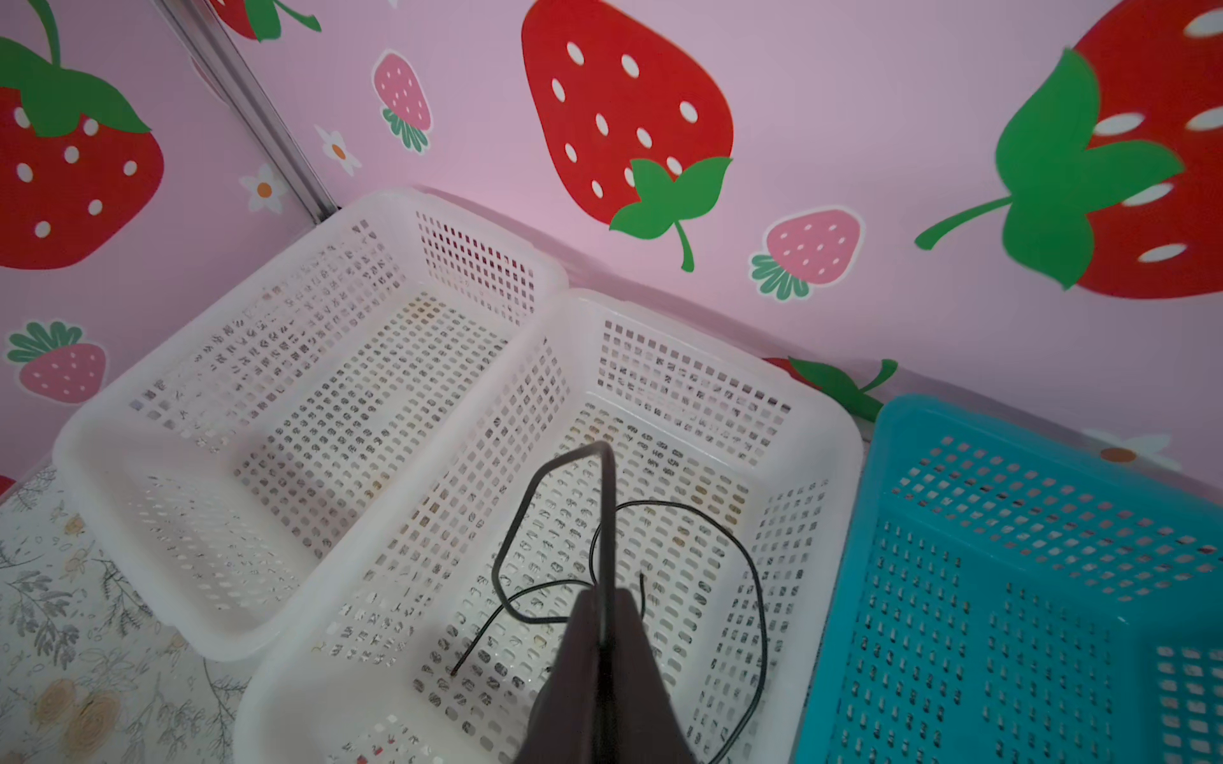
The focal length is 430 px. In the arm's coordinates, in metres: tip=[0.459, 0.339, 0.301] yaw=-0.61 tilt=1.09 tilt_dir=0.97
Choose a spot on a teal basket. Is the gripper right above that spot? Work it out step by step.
Teal basket: at (1025, 632)
Spot straight below the gripper: (611, 673)
Gap right in the image ≈ 0.310 m
Gap up in the image ≈ 0.020 m
Image right, in the arm's axes = (cos(yaw), sin(yaw)) = (cos(-0.61), sin(-0.61)) = (0.820, -0.573)
Image up, in the arm's axes = (-sin(yaw), cos(yaw)) = (0.573, 0.820)
Move = gap right × image right + gap up × image up = 0.310 × (0.820, -0.573) + 0.020 × (0.573, 0.820) = (0.266, -0.161) m
Goal = tip + move = (0.459, 0.339) + (0.266, -0.161) = (0.725, 0.178) m
Distance to move = √(0.266² + (-0.161)²) = 0.311 m
Lined up (within 0.02 m)? 0.311 ≥ 0.02, so no
